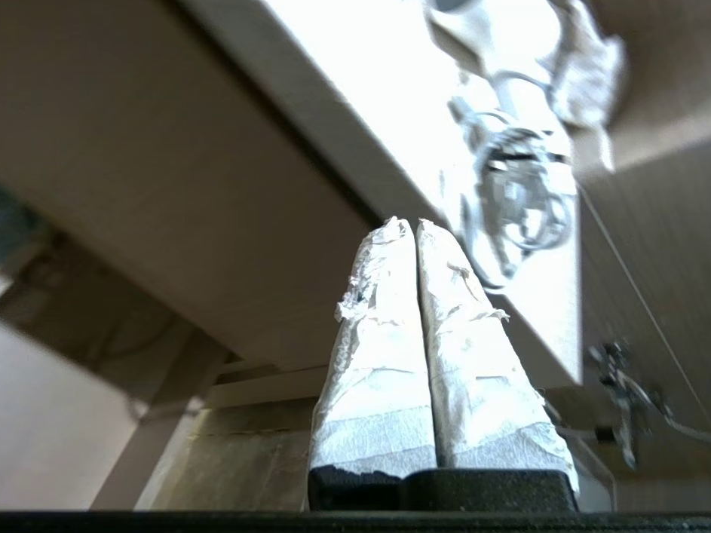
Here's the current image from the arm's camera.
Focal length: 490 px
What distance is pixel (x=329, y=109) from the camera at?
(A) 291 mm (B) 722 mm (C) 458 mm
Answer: (A) 291 mm
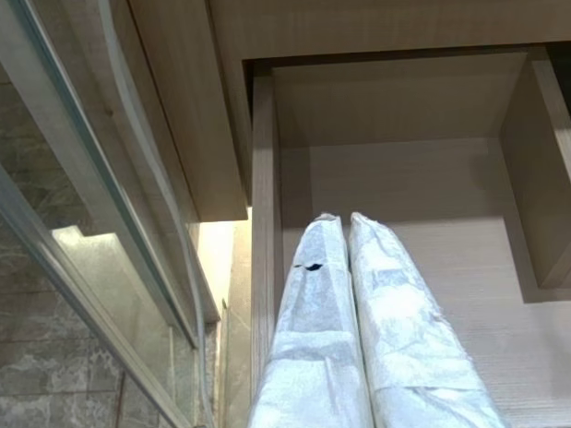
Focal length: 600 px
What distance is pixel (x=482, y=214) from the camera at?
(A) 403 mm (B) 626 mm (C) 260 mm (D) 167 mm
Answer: (B) 626 mm
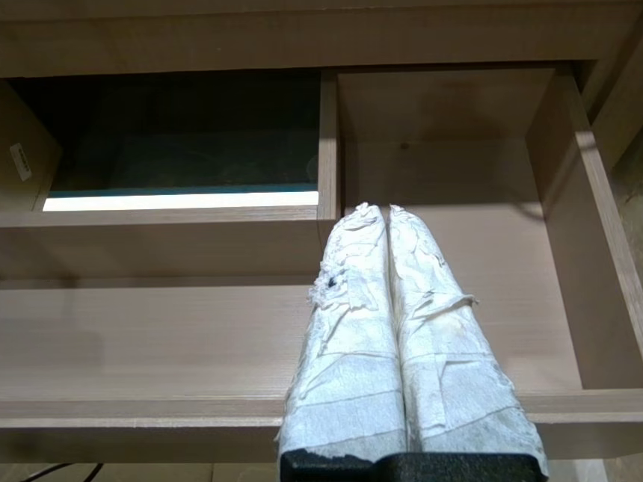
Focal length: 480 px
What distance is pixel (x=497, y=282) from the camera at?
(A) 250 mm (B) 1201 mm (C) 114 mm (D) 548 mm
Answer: (D) 548 mm
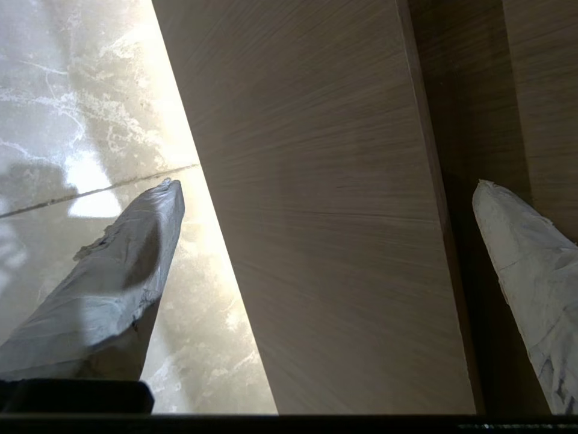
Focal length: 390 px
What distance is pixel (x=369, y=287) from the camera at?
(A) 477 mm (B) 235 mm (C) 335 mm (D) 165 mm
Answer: (D) 165 mm
